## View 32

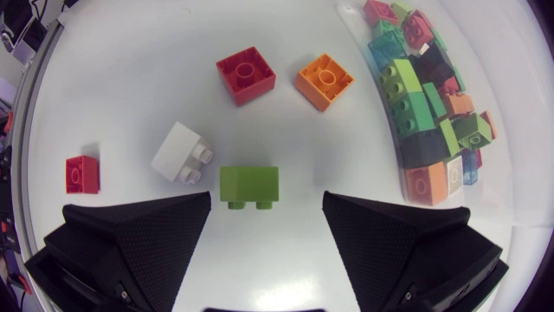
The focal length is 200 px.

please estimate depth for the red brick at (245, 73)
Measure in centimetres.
13.8 cm.
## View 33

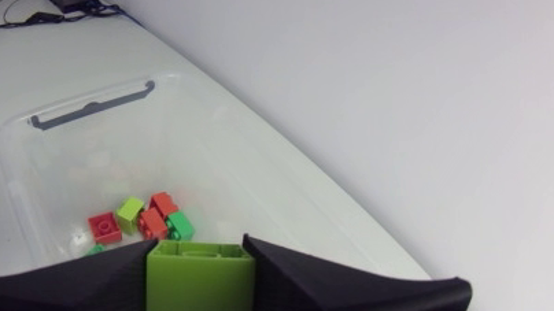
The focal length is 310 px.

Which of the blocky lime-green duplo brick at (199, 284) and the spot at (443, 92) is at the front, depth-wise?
The blocky lime-green duplo brick at (199, 284).
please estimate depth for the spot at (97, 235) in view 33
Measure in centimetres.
29.2 cm.
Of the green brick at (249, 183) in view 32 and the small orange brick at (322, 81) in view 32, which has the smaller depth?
The green brick.
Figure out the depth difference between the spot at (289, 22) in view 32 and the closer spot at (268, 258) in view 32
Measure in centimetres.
4.7 cm.
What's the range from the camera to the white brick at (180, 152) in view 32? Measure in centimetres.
10.5 cm.
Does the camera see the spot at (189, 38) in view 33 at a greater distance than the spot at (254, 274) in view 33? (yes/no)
Yes.
